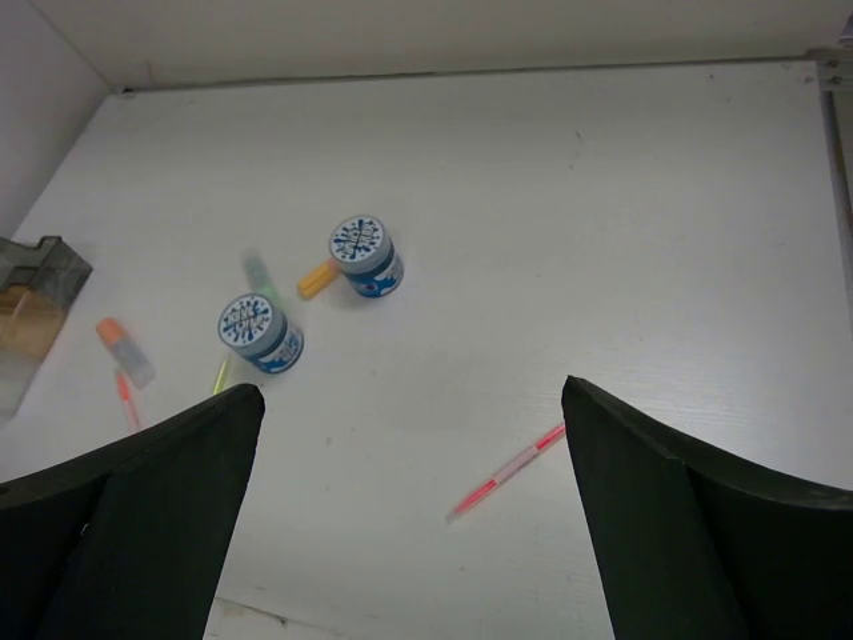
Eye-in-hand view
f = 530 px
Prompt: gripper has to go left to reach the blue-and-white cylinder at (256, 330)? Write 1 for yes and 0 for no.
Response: 1

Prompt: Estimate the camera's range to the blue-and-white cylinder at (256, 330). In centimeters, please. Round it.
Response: 53

